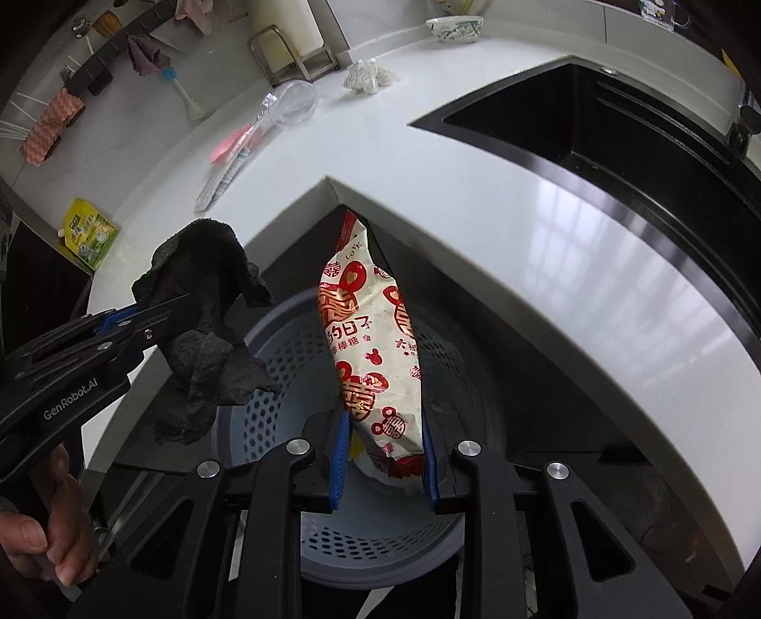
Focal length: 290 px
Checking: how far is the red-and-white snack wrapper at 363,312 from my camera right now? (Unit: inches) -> 4.9 inches
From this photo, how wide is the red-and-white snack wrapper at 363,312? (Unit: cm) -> 3.4 centimeters
